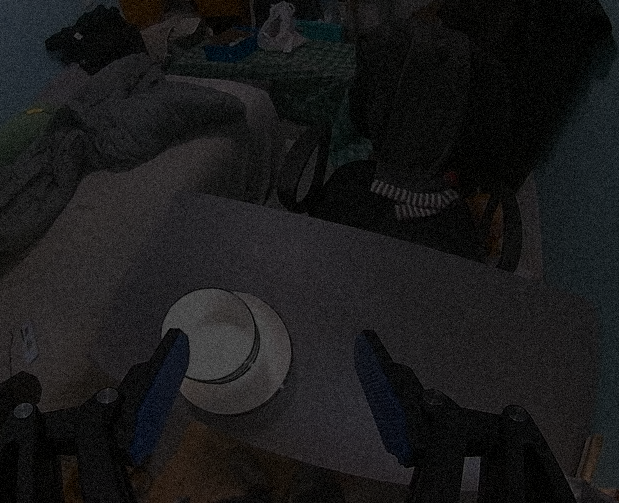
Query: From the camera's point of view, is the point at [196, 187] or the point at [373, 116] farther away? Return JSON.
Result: {"answer": "point at [196, 187]"}
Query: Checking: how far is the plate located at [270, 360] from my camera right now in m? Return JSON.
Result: {"answer_m": 0.391}
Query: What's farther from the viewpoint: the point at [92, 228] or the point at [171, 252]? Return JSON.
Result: {"answer": "point at [92, 228]"}
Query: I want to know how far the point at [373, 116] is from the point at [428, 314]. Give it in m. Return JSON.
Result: {"answer_m": 0.566}
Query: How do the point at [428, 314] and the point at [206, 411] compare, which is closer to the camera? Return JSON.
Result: {"answer": "point at [206, 411]"}
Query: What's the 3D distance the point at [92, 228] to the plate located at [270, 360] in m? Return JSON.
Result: {"answer_m": 0.845}
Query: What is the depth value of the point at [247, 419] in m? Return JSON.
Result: {"answer_m": 0.390}
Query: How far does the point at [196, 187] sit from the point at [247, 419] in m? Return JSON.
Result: {"answer_m": 0.803}
